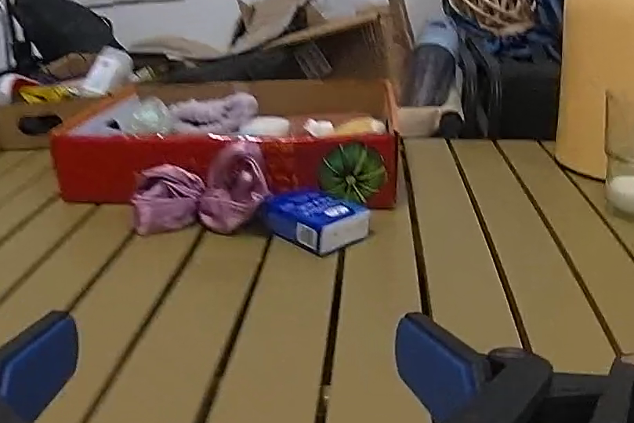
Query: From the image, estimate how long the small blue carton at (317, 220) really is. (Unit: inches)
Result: 3.3 inches
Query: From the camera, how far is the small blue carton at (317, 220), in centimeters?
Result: 42.9 centimeters
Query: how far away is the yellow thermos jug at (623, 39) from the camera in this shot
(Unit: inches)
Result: 18.1 inches
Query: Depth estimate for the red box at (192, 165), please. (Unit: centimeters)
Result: 50.9 centimeters
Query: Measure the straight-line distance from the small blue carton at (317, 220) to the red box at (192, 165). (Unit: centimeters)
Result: 13.4 centimeters
